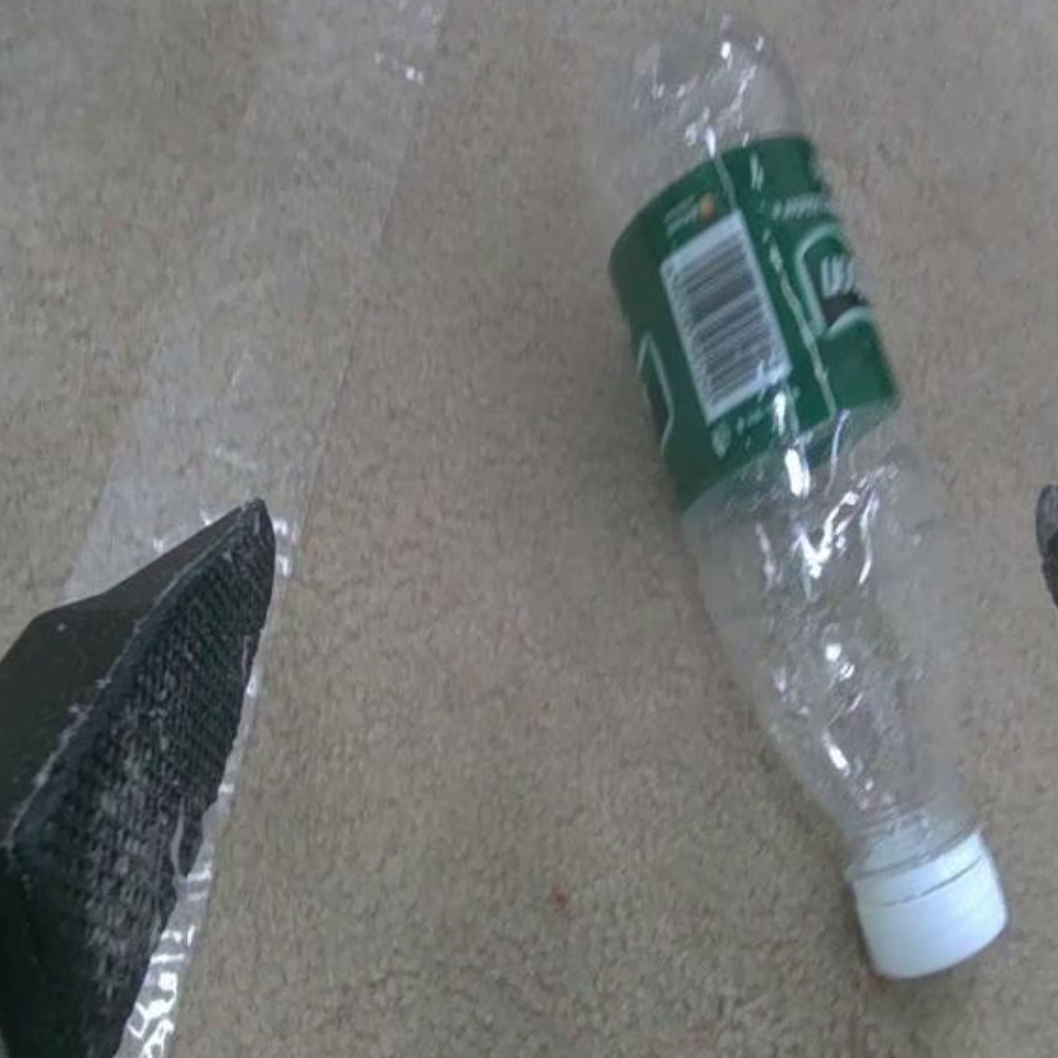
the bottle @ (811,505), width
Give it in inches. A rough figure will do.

2

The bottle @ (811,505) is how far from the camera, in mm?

208

